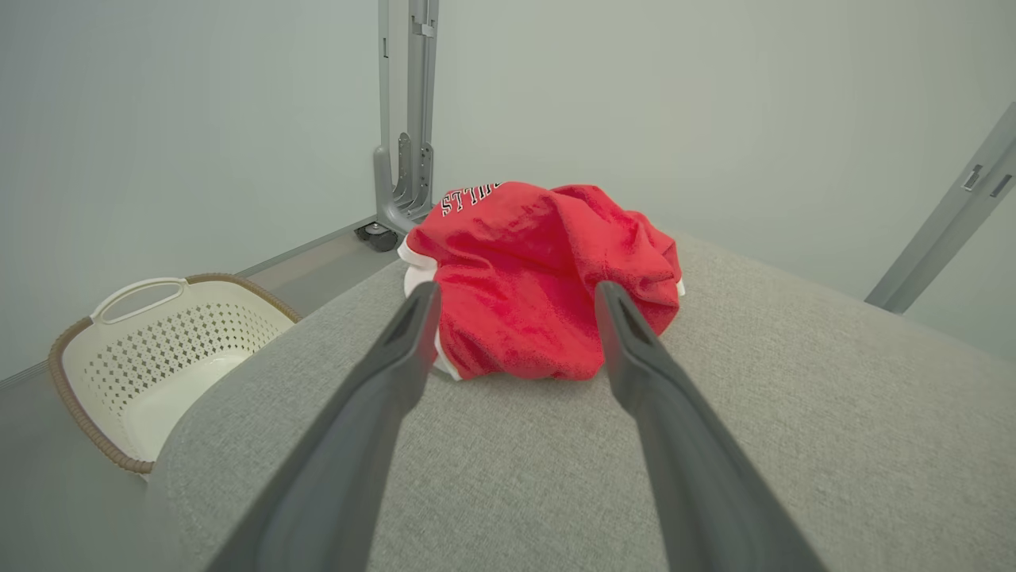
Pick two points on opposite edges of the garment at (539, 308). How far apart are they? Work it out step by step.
Real size ≈ 11.7 cm
Endpoints: (539, 377), (541, 187)
Apparent size = √((541 − 539)² + (377 − 187)²) = 190 px
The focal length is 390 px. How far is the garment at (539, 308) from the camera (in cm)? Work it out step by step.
Depth = focal length × real size / apparent size = 390 × 11.7 / 190 = 24.0 cm
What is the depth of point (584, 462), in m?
0.21
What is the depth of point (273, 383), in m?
0.23
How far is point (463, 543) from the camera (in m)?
0.18
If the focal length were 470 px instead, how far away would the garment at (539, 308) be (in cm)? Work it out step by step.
Depth = focal length × real size / apparent size = 470 × 11.7 / 190 = 28.9 cm
